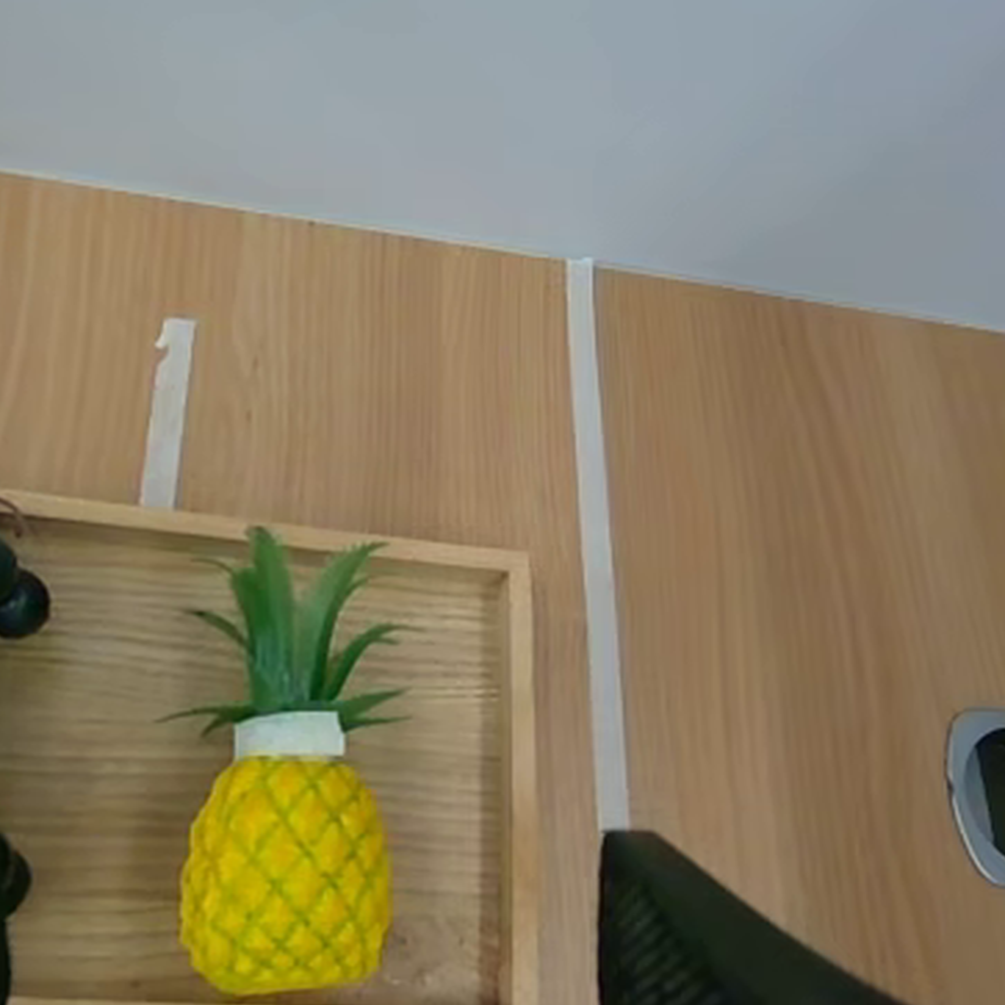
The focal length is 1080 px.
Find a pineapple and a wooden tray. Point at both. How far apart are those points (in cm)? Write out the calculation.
Pineapple: at (289, 856), depth ≈ 28.0 cm
Wooden tray: at (98, 787), depth ≈ 33.1 cm
Offset in the image plane ≈ 6.6 cm
Depth offset = 33.1 - 28.0 = 5.1 cm
Distance = √(offset in the image plane² + depth offset²) = √(6.6² + 5.1²) = 8.3 cm
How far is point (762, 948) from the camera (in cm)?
8.5
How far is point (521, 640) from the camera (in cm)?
36.4
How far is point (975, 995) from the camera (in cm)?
37.6
